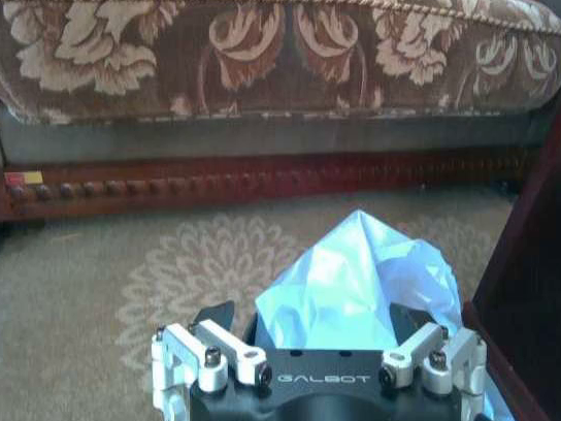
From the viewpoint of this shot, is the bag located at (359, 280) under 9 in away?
no
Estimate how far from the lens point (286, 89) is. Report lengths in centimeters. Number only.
63.5
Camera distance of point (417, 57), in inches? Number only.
27.4
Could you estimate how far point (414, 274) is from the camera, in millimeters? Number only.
336
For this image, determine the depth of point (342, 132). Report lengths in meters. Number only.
0.818
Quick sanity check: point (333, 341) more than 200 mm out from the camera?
yes
